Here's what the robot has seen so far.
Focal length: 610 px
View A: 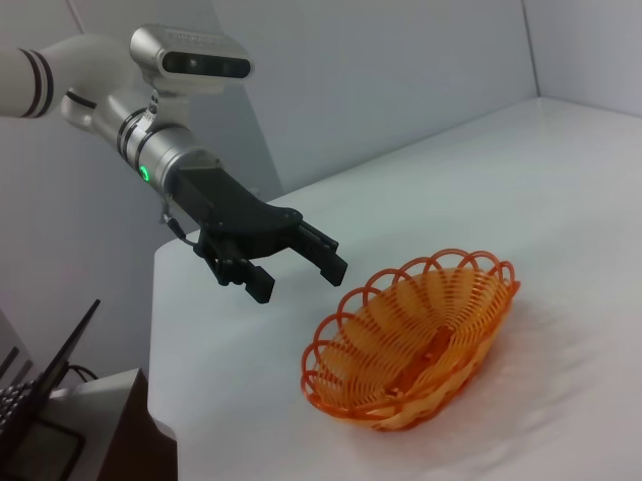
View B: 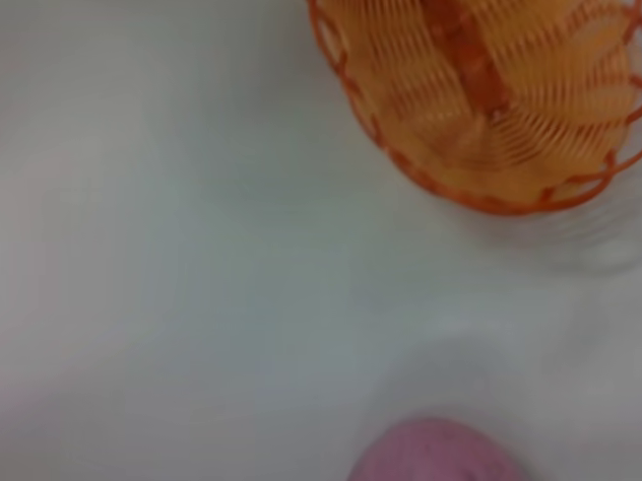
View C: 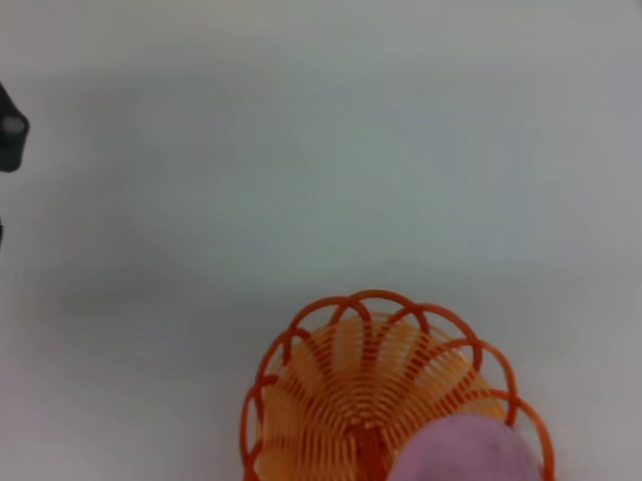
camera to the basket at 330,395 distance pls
Around 0.278 metres

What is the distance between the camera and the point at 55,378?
Around 0.283 metres

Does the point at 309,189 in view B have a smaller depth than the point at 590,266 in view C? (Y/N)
Y

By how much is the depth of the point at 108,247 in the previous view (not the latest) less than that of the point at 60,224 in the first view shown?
0.874 metres

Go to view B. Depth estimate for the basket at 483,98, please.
Around 0.268 metres

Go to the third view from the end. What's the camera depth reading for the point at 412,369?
Around 0.430 metres

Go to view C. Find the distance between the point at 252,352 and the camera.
Around 0.297 metres

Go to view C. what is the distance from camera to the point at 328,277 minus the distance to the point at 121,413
Around 0.045 metres

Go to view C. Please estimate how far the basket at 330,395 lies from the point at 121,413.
Around 0.094 metres

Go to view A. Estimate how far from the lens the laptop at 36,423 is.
Around 0.848 metres

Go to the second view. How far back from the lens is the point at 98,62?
Around 0.297 metres

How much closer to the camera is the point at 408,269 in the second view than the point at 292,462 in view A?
0.128 metres

